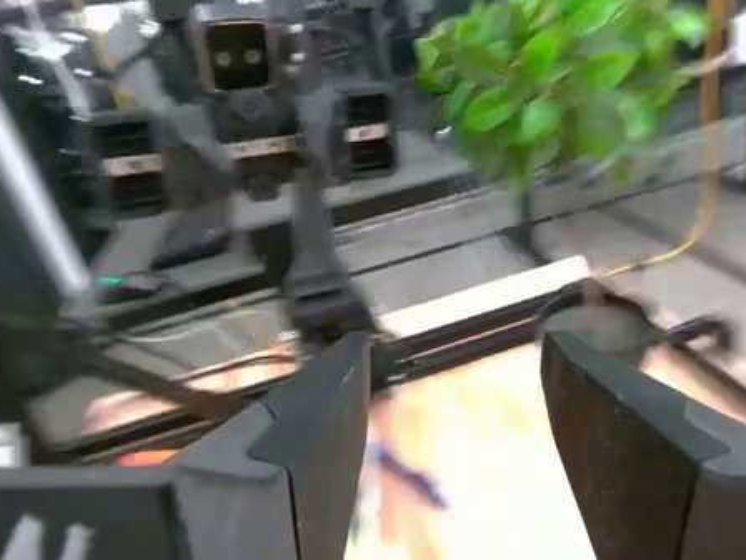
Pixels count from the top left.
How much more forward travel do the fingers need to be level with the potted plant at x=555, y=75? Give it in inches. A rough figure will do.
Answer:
12 in or so.
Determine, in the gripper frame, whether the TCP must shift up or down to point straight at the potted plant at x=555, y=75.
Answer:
Move up.
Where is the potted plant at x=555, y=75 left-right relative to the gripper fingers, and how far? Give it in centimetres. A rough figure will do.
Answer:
From here, 9 cm to the right.
